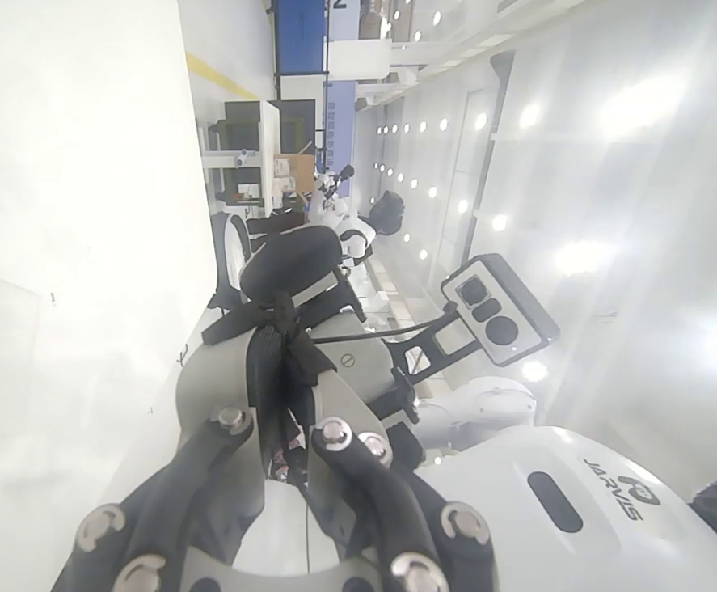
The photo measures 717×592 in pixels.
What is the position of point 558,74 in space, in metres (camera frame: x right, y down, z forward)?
(2.156, -2.449, 5.027)

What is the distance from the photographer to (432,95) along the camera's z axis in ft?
22.535

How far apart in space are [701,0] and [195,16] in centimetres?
399.1

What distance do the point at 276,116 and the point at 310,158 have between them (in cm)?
31.9

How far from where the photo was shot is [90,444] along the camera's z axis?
30.0 cm

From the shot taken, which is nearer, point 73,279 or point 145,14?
point 73,279

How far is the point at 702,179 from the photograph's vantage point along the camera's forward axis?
3.631m

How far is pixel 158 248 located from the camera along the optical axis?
19.47 inches

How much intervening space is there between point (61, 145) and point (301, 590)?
15.76 inches

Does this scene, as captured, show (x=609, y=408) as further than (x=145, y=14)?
Yes

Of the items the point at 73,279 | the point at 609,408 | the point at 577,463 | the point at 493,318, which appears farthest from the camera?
the point at 609,408

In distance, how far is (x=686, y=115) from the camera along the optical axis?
378.9 centimetres

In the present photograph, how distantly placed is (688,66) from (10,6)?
15.897 ft

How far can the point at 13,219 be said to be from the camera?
0.235 m

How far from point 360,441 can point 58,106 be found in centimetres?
40.0

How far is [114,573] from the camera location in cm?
5.5

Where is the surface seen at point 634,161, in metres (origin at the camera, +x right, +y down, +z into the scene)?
(2.479, -1.184, 4.141)

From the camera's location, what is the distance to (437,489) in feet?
1.494

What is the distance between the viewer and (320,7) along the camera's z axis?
531.9 cm

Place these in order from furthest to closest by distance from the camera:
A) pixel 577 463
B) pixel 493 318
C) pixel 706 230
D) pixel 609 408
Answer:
1. pixel 609 408
2. pixel 706 230
3. pixel 577 463
4. pixel 493 318

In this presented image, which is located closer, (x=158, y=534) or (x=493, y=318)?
(x=158, y=534)

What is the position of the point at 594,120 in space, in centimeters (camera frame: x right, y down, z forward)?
(232.4, -174.0, 455.3)

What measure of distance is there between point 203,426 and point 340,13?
22.416ft
